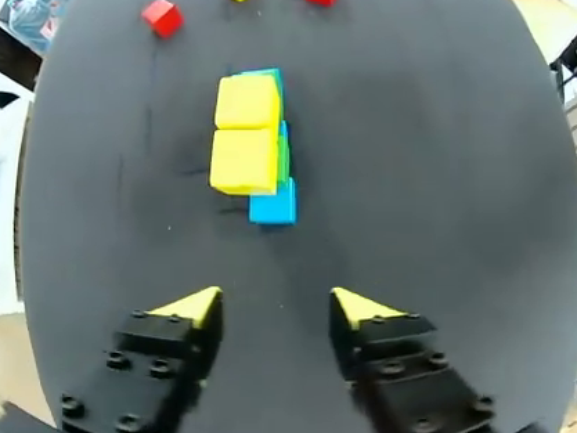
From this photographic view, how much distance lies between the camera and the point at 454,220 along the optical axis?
0.706ft

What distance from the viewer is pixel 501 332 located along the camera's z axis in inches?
7.91

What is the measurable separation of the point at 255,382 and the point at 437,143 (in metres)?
0.255

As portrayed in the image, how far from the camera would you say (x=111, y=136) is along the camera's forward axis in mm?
250

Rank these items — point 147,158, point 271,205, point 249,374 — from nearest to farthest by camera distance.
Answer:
1. point 271,205
2. point 249,374
3. point 147,158

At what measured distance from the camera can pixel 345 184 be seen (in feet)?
0.742

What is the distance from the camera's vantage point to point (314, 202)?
0.746 ft

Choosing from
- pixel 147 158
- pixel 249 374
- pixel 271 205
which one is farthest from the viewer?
pixel 147 158

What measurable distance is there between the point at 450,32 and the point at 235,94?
9.90 inches

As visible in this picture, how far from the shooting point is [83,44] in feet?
0.882

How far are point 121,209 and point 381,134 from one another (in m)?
0.243

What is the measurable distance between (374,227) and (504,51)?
0.257 m

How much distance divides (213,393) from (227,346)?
0.053 m

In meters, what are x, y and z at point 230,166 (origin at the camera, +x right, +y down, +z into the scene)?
(-0.029, -0.025, 0.144)

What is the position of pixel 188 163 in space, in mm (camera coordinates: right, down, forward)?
(-86, -45, 239)

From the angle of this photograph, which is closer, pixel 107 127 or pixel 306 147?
pixel 306 147

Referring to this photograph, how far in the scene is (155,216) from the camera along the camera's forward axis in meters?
0.238

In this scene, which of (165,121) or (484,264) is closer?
(484,264)

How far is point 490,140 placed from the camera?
217 millimetres

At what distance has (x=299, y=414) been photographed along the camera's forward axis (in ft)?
0.695

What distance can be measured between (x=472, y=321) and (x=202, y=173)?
0.881 ft

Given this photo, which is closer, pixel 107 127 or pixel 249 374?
pixel 249 374

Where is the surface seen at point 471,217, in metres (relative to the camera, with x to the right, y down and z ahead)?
(0.156, 0.006, 0.214)
